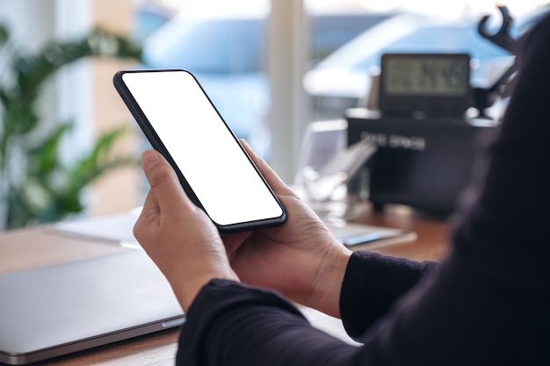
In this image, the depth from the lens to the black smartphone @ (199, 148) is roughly 93.3 centimeters.
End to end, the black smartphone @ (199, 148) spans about 14.2 centimeters.
